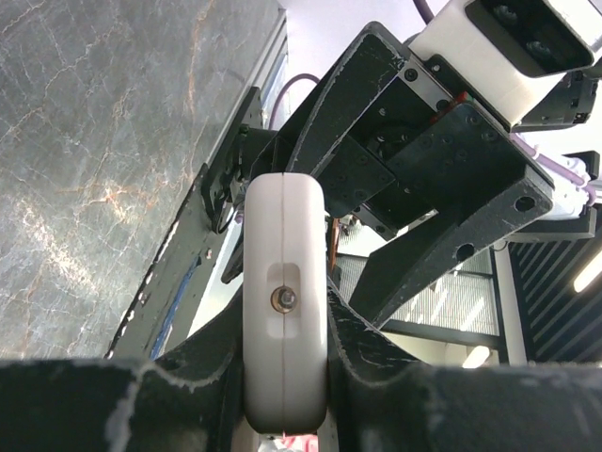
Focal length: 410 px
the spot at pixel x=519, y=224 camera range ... 181 millimeters
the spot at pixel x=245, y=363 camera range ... 71 millimeters
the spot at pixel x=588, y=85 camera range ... 212 millimeters
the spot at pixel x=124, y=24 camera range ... 246 millimeters
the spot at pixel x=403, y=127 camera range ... 194 millimeters
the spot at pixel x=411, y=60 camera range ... 169 millimeters
